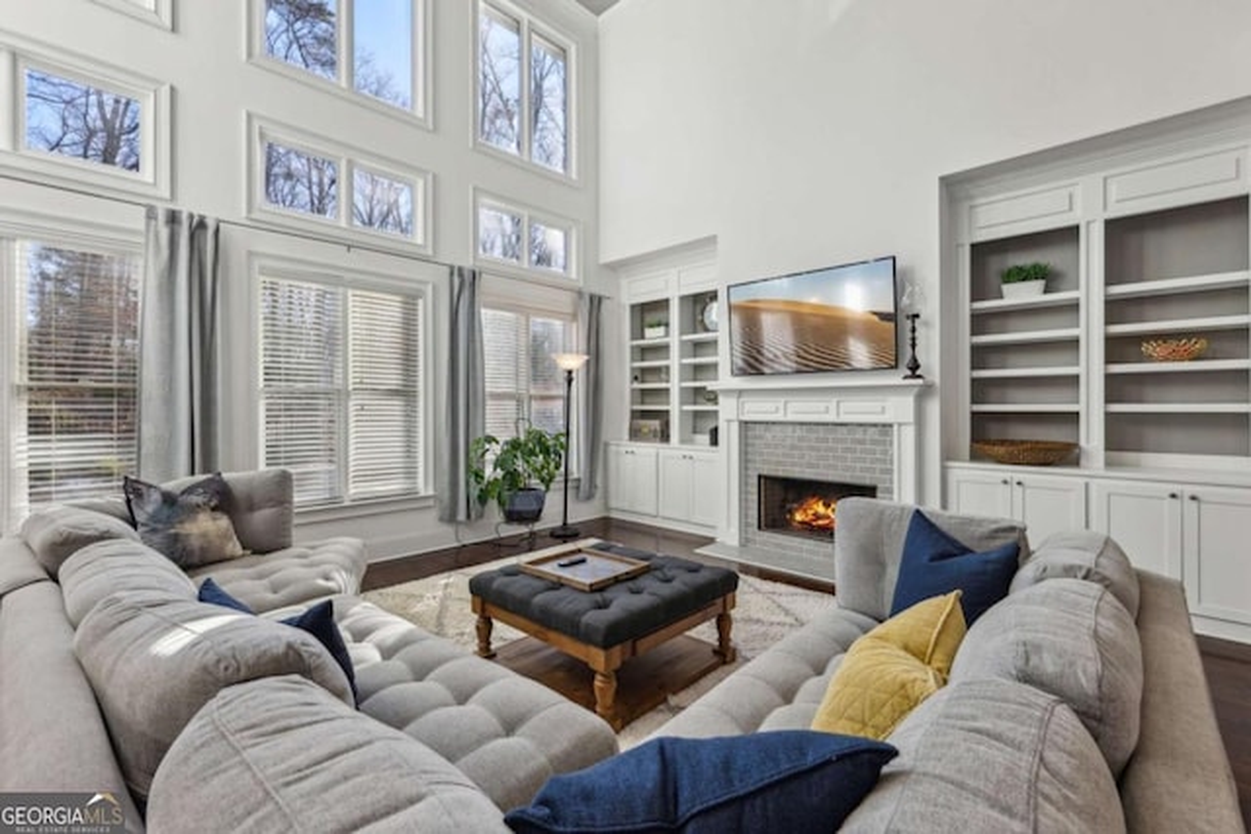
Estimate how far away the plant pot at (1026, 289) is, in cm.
366.6
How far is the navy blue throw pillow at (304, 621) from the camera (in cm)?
124.9
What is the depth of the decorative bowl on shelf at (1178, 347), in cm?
325.7
